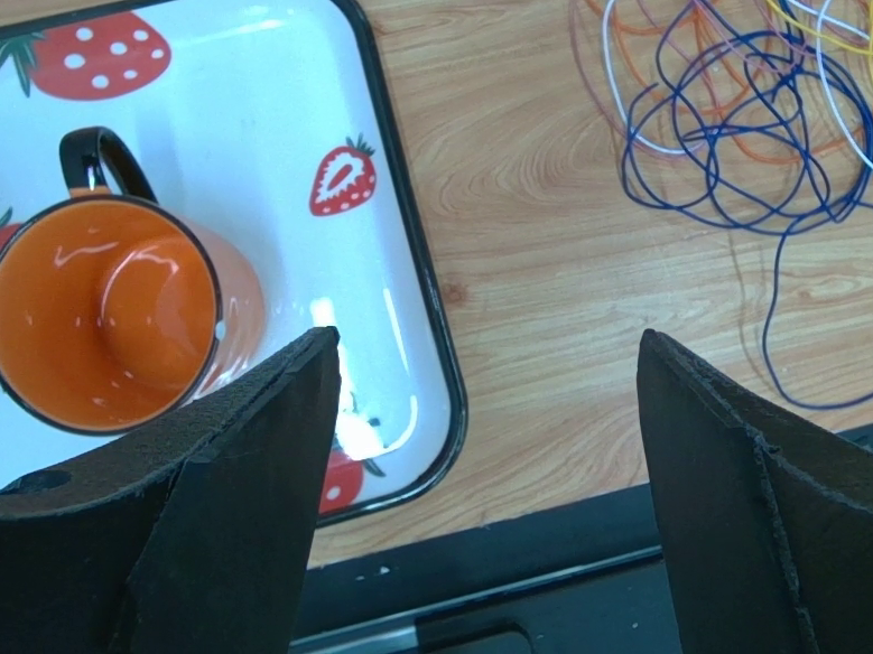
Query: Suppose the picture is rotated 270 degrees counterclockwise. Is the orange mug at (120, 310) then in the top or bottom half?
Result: top
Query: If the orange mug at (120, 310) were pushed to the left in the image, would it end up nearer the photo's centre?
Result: no
